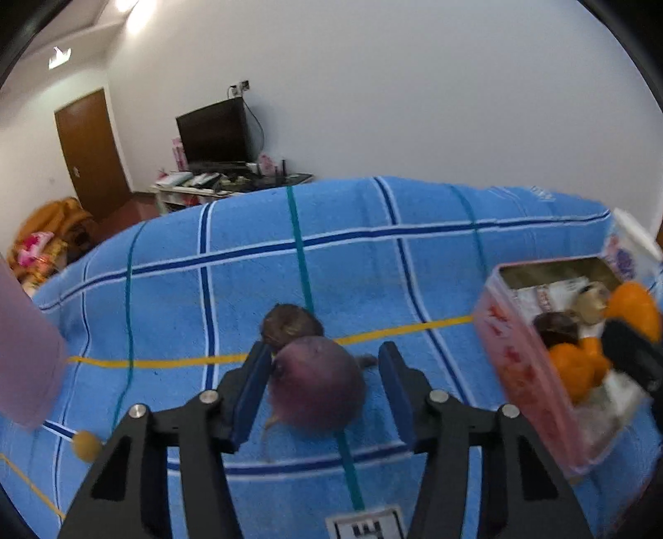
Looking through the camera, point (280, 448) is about 4.7 in away.
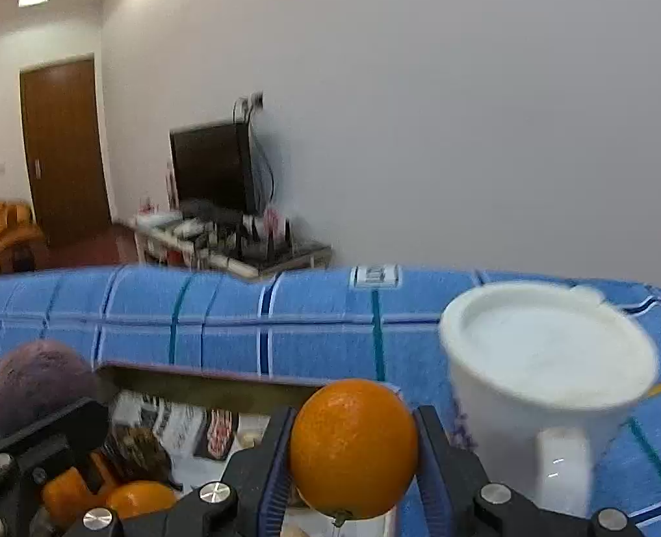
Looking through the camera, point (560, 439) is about 4.4 in away.
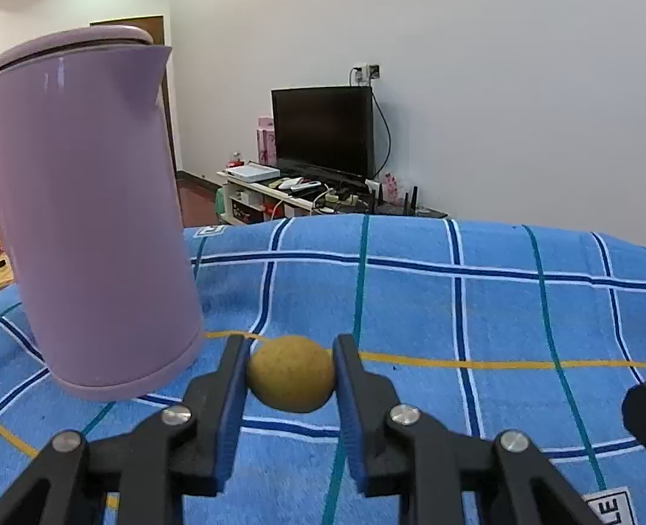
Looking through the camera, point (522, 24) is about 39.0 in away.
